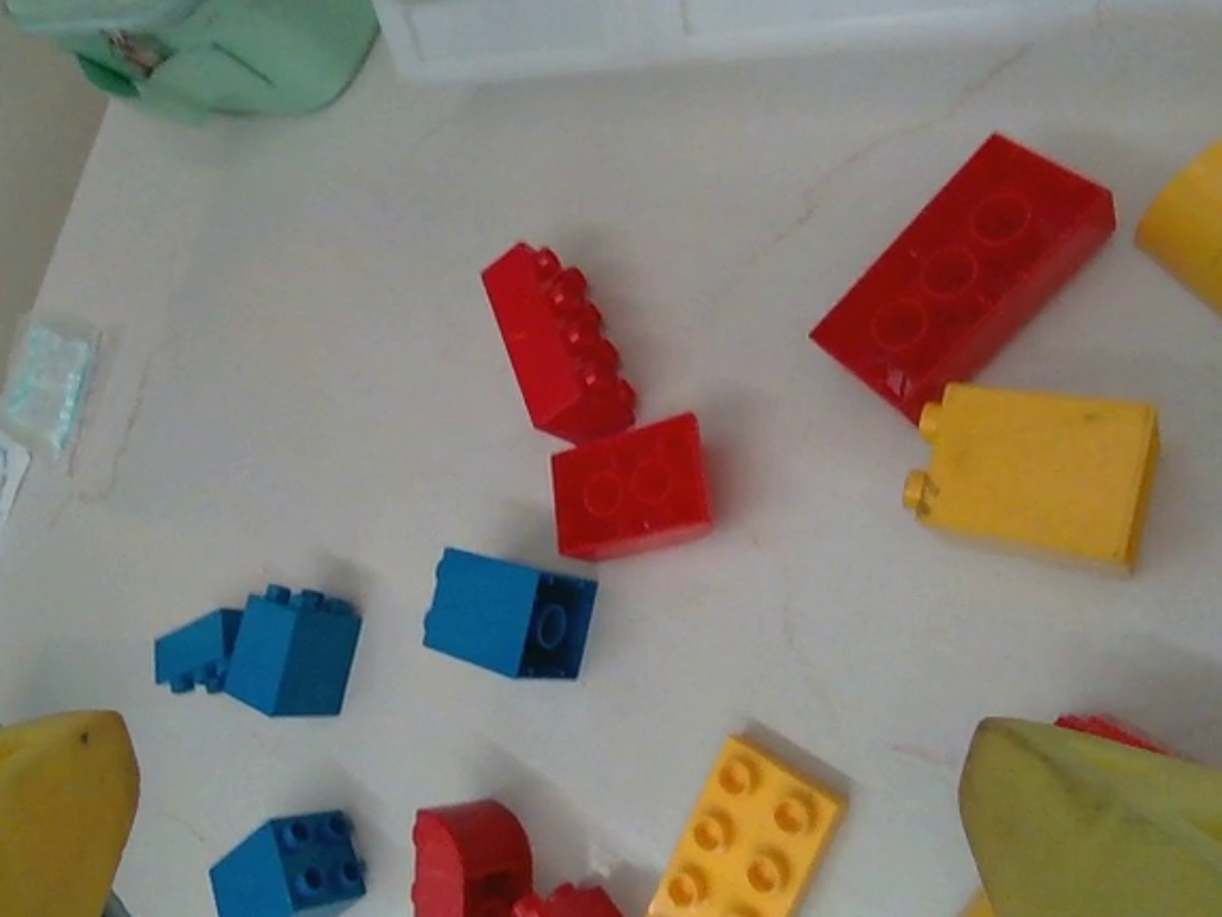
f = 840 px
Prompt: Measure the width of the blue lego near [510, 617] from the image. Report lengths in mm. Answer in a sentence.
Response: Measured across, the blue lego near [510, 617] comes to 30 millimetres.

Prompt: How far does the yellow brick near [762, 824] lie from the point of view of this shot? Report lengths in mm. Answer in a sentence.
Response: The z-distance from the camera to the yellow brick near [762, 824] is 207 millimetres.

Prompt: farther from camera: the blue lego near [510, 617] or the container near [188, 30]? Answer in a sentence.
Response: As for the blue lego near [510, 617] and the container near [188, 30], the farther away is the container.

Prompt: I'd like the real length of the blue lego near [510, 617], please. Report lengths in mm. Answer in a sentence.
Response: End to end, the blue lego near [510, 617] spans about 48 millimetres.

